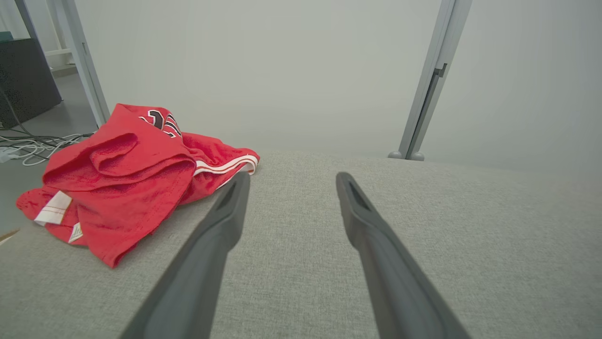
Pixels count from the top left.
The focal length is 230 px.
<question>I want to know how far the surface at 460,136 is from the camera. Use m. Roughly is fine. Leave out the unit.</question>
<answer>0.67</answer>
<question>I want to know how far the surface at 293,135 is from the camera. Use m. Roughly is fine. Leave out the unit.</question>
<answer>0.73</answer>
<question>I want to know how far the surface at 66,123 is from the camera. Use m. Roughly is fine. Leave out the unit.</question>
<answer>1.32</answer>
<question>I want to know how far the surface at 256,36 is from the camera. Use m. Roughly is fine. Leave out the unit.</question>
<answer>0.59</answer>
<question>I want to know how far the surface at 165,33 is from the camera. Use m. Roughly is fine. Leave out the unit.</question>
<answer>0.61</answer>
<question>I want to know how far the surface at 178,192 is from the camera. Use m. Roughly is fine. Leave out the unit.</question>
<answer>0.25</answer>
